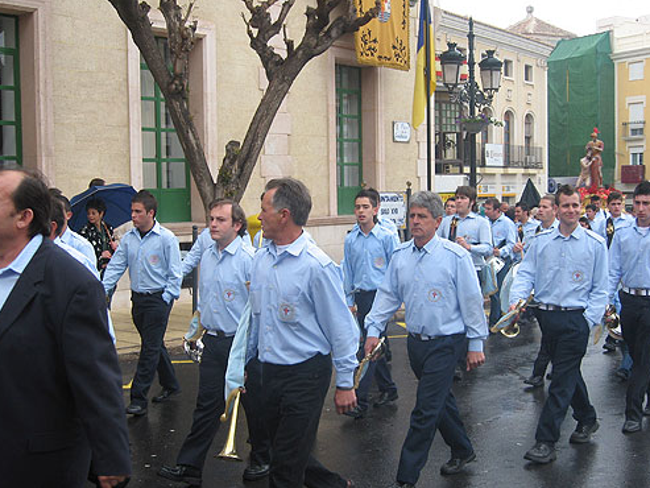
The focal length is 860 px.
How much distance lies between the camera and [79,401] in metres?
3.08

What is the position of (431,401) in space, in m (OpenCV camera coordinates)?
(0.70, 1.03, 5.59)

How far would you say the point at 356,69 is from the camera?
20131mm

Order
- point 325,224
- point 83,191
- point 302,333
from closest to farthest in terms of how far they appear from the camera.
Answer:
point 302,333 → point 83,191 → point 325,224

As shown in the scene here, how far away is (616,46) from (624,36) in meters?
1.43

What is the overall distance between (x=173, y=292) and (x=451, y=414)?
2.96 m

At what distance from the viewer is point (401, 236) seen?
16.9 metres

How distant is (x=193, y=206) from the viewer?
1675 centimetres

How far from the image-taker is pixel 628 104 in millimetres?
57450

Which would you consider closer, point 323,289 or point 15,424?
point 15,424

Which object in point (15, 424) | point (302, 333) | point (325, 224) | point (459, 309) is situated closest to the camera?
point (15, 424)

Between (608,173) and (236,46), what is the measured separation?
46.9 meters

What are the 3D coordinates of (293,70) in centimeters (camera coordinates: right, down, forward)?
(-45, -246, 1219)

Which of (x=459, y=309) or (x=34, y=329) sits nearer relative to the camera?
(x=34, y=329)

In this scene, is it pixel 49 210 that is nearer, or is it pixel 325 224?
pixel 49 210

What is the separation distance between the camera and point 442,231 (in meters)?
11.7

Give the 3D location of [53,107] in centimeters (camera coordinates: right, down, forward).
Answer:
(-438, -220, 1390)

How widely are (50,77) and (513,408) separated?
942cm

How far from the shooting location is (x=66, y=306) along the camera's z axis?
3076mm

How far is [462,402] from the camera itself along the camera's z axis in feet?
27.2

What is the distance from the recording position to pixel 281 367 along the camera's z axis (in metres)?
4.70

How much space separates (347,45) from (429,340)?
1417 centimetres

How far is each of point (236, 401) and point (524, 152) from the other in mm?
44093
